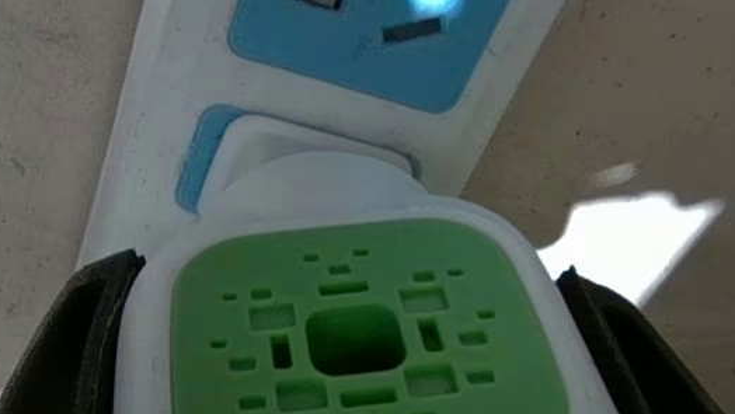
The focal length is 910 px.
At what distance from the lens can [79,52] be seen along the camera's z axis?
0.16 m

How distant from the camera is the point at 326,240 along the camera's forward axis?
0.10 m

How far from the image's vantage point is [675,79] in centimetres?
18.2

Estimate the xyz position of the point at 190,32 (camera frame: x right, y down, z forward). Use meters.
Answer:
(-0.029, -0.028, 0.151)

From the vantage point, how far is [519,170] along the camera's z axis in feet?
0.61

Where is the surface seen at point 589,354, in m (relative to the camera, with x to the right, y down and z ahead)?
(0.023, 0.016, 0.097)

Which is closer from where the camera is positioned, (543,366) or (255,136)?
(543,366)

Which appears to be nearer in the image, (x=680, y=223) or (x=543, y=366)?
(x=543, y=366)

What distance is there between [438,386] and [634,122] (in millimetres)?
117

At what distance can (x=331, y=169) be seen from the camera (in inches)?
4.91

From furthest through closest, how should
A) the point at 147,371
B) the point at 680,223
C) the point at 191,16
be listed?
1. the point at 680,223
2. the point at 191,16
3. the point at 147,371

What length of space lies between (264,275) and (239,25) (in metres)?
0.07

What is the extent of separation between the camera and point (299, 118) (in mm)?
160

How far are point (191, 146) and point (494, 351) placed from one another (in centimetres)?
9.0

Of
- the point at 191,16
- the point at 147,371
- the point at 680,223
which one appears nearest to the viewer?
the point at 147,371

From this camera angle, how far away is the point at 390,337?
88 mm

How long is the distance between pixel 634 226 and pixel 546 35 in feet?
0.17

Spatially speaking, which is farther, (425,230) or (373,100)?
(373,100)

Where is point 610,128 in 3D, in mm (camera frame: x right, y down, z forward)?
(46, -14, 185)

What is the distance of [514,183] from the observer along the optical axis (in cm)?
18.7

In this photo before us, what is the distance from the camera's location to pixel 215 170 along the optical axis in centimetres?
15.8

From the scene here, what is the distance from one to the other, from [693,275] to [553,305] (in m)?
0.13
